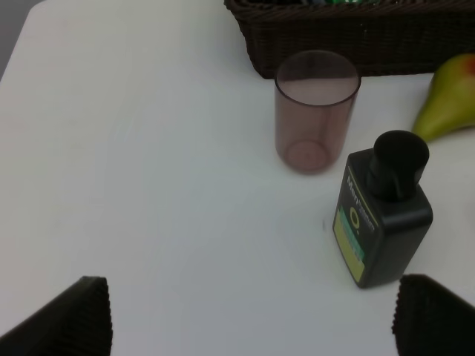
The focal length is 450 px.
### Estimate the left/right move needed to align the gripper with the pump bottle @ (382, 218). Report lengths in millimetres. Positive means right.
+81

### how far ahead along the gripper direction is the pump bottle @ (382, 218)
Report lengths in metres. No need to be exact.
0.14

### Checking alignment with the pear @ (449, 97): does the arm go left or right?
right

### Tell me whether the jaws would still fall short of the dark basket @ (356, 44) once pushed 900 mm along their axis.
no

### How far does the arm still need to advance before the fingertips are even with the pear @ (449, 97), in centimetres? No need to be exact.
29

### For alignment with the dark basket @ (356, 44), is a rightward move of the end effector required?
yes

